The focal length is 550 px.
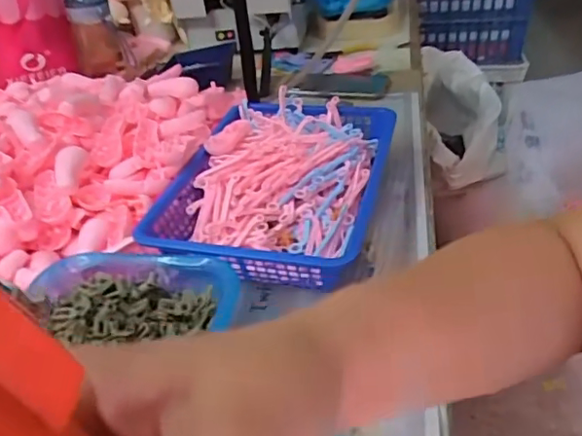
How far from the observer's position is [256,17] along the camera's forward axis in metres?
0.900

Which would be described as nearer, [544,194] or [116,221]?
[116,221]

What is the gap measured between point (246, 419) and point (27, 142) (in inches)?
21.21

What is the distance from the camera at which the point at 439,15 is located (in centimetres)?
140.8

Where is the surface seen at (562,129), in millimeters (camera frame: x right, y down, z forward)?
(581, -189, 1180)

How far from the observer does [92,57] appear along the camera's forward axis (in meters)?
0.903

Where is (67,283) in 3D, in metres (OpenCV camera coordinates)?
(-0.197, 0.058, 0.485)

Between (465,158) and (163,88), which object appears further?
(465,158)

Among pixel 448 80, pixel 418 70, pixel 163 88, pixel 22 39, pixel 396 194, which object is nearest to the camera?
pixel 396 194

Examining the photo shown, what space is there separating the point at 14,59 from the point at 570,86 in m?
0.979

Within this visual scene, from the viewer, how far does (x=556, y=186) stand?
1324mm

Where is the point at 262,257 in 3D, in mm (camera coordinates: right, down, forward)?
(-24, 34, 470)

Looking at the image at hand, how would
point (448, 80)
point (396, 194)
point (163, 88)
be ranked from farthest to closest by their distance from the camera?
point (448, 80)
point (163, 88)
point (396, 194)

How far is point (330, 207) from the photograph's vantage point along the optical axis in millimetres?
567

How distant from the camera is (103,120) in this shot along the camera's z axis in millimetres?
645

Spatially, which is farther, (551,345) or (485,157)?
(485,157)

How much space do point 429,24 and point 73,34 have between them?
901mm

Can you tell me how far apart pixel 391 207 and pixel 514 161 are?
0.762 metres

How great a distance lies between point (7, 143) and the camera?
0.558 m

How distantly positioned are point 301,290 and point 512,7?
47.22 inches

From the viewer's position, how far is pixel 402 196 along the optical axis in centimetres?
63.1

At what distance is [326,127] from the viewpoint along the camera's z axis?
2.137 feet

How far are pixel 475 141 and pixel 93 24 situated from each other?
762 millimetres
